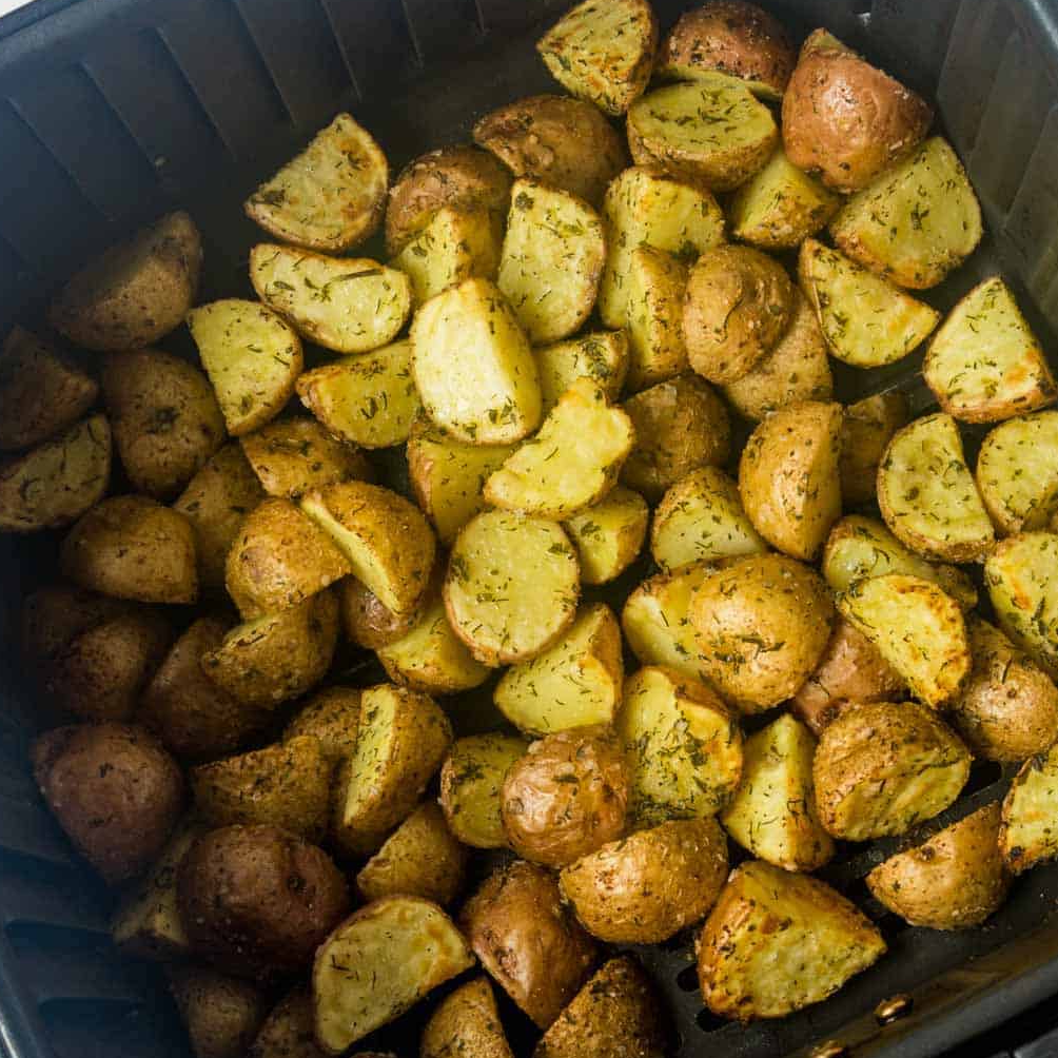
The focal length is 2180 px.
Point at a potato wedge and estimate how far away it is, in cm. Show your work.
Location: (780, 943)
Edge pixels: (699, 966), (869, 920)
Span in pixels = sqrt((869 - 699)^2 + (966 - 920)^2) = 176 px
Actual span: about 3.8 cm
Depth = focal length * actual span / span in pixels = 2180 * 3.8 / 176 = 47.1 cm
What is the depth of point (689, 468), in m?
0.508
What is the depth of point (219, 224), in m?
0.535
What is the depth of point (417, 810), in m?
0.491
